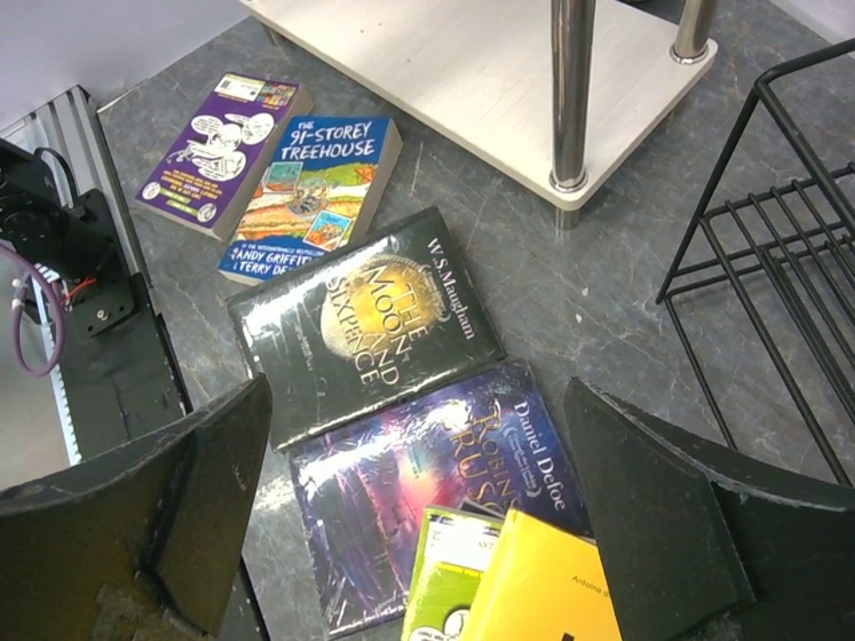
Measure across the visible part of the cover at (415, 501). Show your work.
Actual span ~ 21.3 cm
Opposite edges: (309, 546), (559, 443)
Apparent span = sqrt((559 - 309)**2 + (546 - 443)**2) = 270 px
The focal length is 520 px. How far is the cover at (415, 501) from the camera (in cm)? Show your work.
Depth = focal length * actual span / apparent span = 520 * 21.3 / 270 = 41.0 cm
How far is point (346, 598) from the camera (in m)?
0.393
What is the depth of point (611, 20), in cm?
47.6
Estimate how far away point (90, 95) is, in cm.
74.5
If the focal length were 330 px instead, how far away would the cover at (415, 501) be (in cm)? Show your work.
Depth = focal length * actual span / apparent span = 330 * 21.3 / 270 = 26.0 cm
